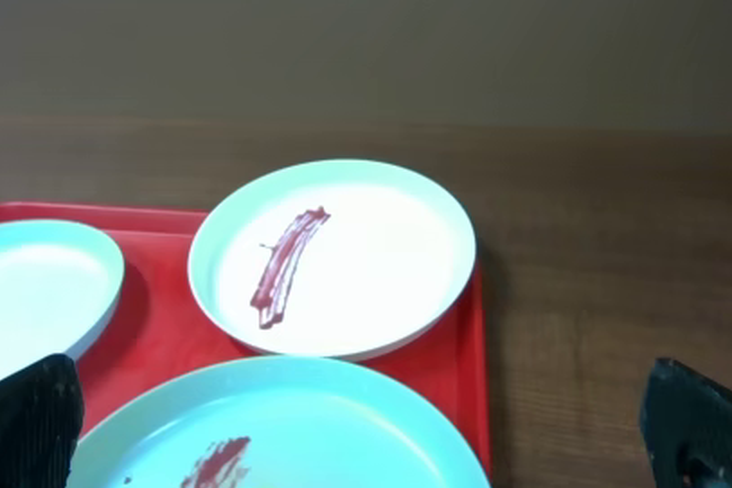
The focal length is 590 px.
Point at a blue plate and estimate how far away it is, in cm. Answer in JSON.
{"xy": [265, 425], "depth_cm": 28.0}
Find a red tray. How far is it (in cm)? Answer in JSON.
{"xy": [160, 341], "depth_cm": 34.4}
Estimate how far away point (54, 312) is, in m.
0.367
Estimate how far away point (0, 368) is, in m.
0.327
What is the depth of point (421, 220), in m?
0.408
